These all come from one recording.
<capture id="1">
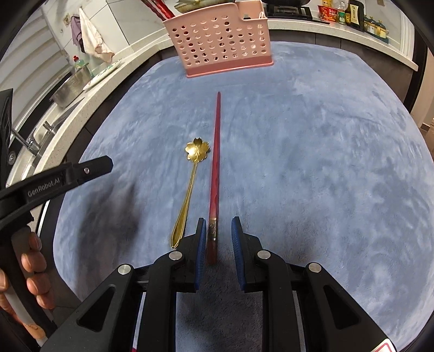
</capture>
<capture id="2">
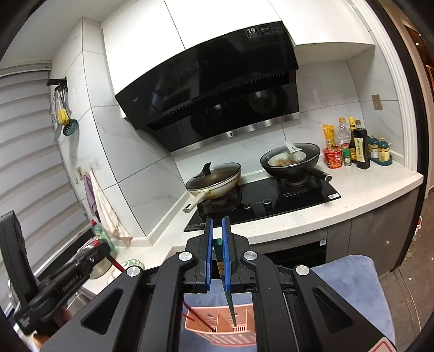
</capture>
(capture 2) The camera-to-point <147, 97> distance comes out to 70.1 cm.
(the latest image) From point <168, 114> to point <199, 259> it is 89.1 cm.
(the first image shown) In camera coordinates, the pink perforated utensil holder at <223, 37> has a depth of 21.8 cm.
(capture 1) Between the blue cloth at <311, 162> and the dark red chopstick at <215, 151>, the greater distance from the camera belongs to the dark red chopstick.
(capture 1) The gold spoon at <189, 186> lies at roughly 17.2 cm from the camera.
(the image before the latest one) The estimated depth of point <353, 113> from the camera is 16.4 cm.
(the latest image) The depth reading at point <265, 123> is 93.2 cm.
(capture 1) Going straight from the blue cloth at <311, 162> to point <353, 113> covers 12.4 cm.
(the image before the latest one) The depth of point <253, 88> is 23.0 cm.
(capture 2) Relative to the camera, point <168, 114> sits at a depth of 83.0 cm.
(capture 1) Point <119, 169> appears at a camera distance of 21.8 cm.
